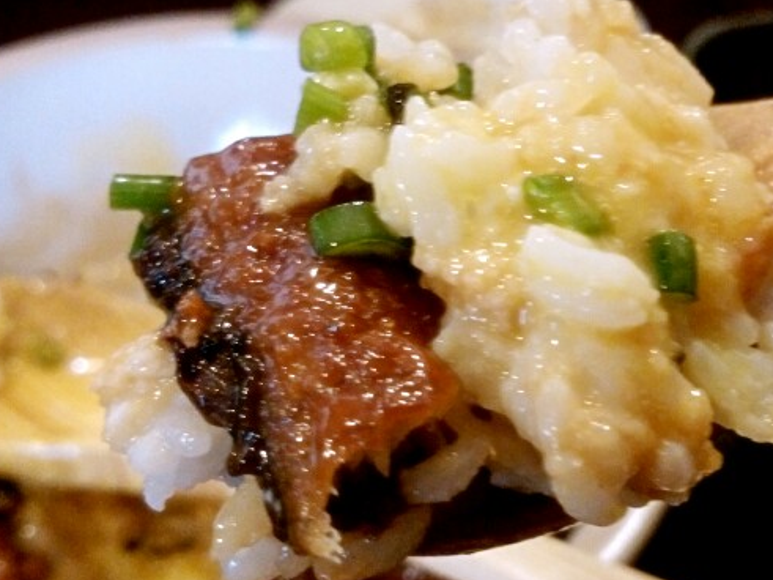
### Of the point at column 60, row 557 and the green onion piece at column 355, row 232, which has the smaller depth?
green onion piece at column 355, row 232

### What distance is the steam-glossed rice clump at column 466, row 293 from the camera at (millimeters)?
132

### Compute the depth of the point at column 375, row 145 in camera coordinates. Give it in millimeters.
141

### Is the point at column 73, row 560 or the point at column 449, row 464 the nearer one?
point at column 449, row 464

